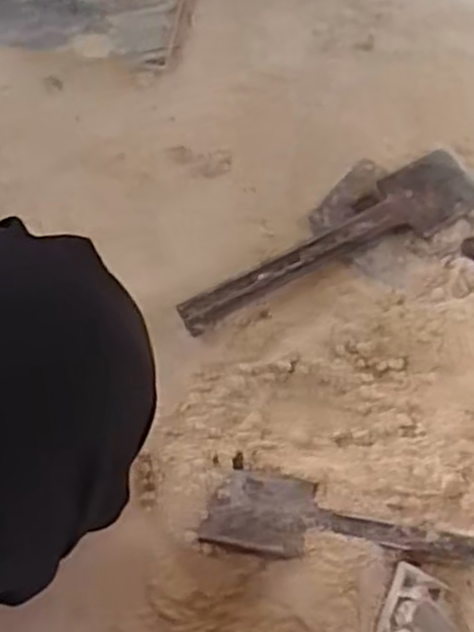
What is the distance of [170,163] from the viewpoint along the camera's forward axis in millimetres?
795

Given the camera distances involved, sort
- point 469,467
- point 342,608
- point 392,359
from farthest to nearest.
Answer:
point 392,359 → point 469,467 → point 342,608

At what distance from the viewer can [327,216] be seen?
31.04 inches

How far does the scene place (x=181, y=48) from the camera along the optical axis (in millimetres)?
845

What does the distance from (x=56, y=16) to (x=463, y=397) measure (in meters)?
0.593

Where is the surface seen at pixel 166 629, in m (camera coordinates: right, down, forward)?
(-0.062, 0.264, 0.638)

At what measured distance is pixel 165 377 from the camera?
71.9 centimetres

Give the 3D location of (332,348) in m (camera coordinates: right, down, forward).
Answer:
(0.085, 0.030, 0.719)

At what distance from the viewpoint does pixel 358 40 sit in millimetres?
880

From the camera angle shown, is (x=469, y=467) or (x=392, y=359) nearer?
(x=469, y=467)

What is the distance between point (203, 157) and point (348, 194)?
6.10 inches

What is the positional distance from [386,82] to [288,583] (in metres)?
0.542

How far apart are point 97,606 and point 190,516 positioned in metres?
0.111

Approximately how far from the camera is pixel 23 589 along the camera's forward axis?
0.363 m

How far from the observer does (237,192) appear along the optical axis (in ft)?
2.597

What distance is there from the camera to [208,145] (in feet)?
2.634

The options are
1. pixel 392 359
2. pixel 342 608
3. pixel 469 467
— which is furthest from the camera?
pixel 392 359

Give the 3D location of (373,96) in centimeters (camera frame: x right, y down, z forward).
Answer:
(14.5, -24.0, 85.1)

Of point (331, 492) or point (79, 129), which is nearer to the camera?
point (331, 492)

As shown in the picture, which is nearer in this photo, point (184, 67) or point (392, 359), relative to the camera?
point (392, 359)

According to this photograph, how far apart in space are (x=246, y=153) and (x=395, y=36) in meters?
0.238

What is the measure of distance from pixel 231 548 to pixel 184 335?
0.656 ft

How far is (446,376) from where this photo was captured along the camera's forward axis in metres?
0.716
